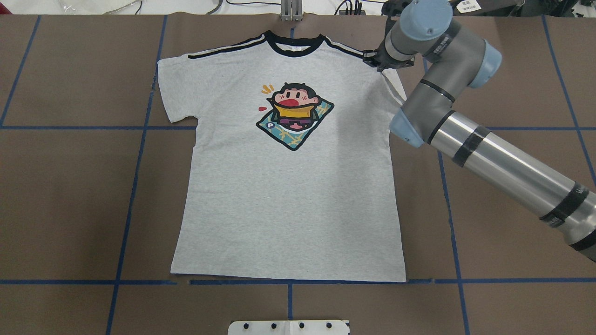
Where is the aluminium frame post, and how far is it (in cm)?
(291, 10), 99.2 cm
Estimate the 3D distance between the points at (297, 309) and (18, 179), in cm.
77.4
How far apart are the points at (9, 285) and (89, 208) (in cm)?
22.5
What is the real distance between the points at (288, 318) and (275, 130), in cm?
46.7
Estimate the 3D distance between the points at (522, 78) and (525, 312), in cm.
65.6
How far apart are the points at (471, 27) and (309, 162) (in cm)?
69.3
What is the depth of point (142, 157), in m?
0.860
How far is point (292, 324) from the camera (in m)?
0.705
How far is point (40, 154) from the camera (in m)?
0.861
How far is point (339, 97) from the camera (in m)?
0.929
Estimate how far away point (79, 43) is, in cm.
98.5
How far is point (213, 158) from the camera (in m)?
0.863
